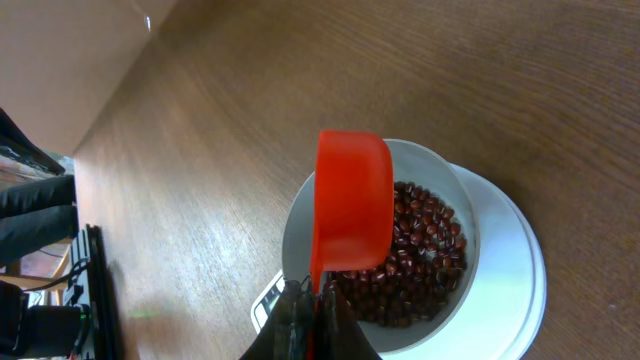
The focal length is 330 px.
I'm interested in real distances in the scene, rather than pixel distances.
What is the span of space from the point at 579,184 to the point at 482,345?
12.0 cm

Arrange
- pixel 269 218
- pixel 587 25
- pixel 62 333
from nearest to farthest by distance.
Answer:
pixel 587 25, pixel 269 218, pixel 62 333

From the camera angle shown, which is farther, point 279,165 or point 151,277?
point 151,277

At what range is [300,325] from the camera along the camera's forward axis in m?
0.068

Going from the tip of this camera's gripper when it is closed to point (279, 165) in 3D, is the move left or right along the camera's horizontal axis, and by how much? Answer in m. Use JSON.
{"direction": "left", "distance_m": 0.043}

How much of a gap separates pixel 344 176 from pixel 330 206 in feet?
0.041

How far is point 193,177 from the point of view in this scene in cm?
46.3

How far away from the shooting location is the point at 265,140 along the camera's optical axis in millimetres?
399

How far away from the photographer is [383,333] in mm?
189

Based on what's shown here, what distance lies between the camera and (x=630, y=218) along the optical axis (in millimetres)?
186

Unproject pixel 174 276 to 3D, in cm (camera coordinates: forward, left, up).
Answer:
(41.1, 18.2, -12.3)

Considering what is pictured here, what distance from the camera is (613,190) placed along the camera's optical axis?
19.4cm

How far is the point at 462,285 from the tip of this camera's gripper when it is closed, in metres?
0.119

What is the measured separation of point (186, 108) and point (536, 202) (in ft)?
1.691

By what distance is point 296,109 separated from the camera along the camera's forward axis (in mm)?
386

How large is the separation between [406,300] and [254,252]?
0.192 m

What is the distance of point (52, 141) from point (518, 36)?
0.994 meters

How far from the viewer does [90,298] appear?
0.461 m

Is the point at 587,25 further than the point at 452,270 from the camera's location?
Yes

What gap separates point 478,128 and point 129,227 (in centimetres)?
52.2

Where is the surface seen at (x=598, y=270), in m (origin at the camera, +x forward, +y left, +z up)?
(0.186, -0.163, -0.053)

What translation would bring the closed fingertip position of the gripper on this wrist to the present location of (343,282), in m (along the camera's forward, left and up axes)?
(0.123, -0.018, -0.034)

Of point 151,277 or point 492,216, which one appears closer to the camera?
point 492,216

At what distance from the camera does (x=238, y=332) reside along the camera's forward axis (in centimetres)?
32.1

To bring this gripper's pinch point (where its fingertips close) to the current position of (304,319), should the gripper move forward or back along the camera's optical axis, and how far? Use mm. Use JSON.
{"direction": "back", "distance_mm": 24}

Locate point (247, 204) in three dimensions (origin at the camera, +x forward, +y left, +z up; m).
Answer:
(0.377, 0.081, -0.029)

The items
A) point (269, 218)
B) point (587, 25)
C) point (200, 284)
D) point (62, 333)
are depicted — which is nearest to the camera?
point (587, 25)
